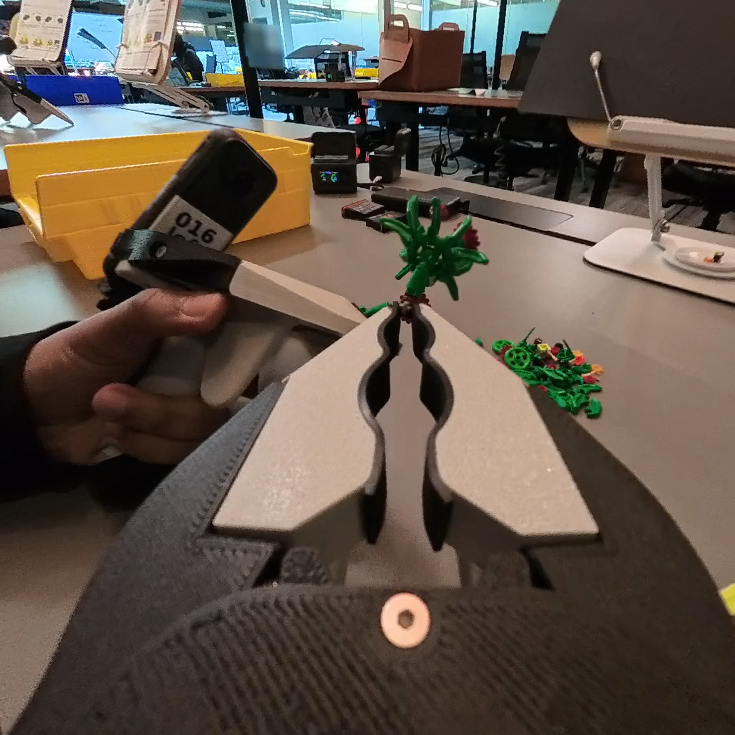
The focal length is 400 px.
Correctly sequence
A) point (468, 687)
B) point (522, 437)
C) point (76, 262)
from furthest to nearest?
point (76, 262)
point (522, 437)
point (468, 687)

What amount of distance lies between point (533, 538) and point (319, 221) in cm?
56.6

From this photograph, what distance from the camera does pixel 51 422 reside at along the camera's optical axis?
0.694 feet

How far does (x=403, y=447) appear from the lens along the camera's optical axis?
0.771 ft

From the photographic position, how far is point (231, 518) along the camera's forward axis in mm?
70

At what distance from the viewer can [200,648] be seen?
5.2cm

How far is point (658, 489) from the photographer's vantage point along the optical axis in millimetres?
201

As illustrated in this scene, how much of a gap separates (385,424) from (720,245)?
1.715ft

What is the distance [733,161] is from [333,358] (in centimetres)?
40.3

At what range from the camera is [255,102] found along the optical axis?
150.6 centimetres

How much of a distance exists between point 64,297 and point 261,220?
0.712 ft

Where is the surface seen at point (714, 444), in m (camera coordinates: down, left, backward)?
(0.045, -0.206, -0.220)

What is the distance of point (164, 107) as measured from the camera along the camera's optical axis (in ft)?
4.636

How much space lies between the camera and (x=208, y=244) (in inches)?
9.94

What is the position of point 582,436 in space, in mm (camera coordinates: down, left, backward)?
(14, -44, -78)

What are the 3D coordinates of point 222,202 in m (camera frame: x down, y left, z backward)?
(-0.099, 0.084, -0.244)

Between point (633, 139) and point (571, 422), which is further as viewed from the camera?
point (633, 139)

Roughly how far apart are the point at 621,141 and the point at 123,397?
46.1cm

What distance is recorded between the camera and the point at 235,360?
0.168 meters

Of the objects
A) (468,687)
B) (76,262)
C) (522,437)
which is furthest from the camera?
(76,262)

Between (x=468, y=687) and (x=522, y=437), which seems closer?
(x=468, y=687)

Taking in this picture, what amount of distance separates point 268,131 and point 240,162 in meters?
0.819
